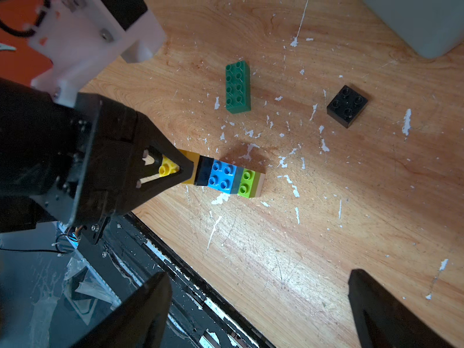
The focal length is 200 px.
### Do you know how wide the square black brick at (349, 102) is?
Approximately 0.032 m.

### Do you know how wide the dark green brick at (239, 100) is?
Approximately 0.035 m.

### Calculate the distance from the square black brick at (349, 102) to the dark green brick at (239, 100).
Somewhere around 0.143 m.

